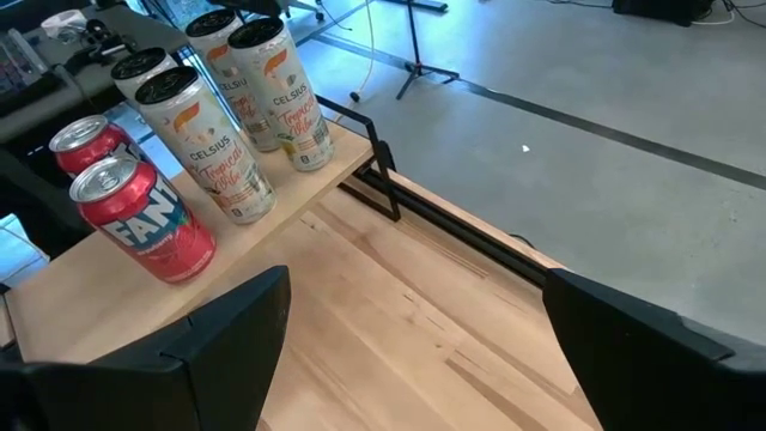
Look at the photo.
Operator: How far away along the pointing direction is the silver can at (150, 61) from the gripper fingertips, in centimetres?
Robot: 28.9 cm
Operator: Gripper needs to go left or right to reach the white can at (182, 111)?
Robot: left
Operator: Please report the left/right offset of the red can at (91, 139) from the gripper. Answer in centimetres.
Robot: 29.1 cm to the left
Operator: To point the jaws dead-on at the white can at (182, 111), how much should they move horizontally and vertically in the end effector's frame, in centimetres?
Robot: 17.9 cm to the left, 2.5 cm up
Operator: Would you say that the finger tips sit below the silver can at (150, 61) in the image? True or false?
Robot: true
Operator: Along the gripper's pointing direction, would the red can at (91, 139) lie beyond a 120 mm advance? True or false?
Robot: true
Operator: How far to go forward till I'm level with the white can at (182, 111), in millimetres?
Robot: 223 mm
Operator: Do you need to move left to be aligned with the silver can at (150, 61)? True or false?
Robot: true
